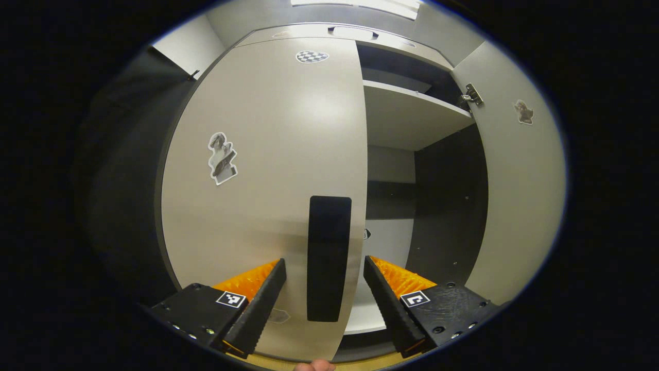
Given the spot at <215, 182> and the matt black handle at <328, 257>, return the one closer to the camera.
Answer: The matt black handle at <328, 257>, I think.
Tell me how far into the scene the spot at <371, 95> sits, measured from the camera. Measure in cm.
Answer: Somewhere near 18.9 cm.
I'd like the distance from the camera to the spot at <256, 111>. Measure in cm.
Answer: It's 14.2 cm away.
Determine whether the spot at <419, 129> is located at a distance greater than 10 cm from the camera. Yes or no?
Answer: Yes
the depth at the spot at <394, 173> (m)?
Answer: Roughly 0.461 m.
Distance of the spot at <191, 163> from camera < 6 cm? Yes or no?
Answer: No
